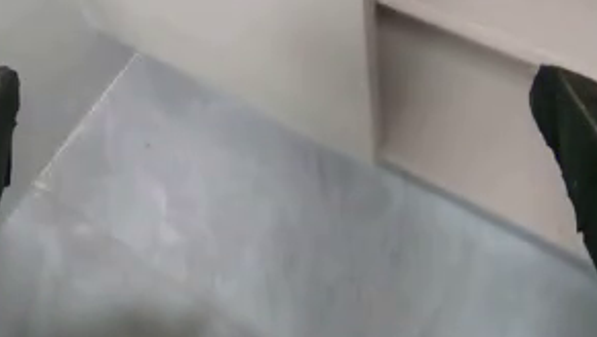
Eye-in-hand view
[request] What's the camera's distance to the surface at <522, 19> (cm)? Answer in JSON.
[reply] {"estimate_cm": 50.9}
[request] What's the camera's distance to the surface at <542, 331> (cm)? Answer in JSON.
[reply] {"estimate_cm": 78.4}
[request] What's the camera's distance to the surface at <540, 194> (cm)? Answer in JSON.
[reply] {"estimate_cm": 71.3}
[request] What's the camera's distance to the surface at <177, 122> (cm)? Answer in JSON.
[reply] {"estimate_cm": 96.3}
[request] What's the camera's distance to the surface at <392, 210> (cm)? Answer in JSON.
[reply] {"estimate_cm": 86.7}
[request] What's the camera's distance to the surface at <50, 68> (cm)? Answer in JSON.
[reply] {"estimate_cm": 84.8}
